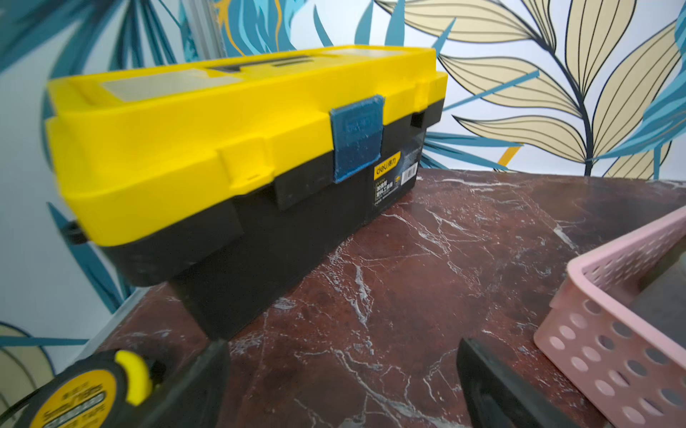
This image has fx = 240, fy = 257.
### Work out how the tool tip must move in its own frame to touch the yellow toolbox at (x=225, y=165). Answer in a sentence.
It's 6.6 cm left, 4.9 cm up and 7.0 cm forward in the gripper's frame.

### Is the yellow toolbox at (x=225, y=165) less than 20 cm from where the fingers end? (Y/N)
Y.

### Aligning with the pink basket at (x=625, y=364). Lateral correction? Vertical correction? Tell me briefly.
Go 17.2 cm right and 5.5 cm down.

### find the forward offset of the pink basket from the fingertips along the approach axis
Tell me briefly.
The pink basket is 2.8 cm ahead.

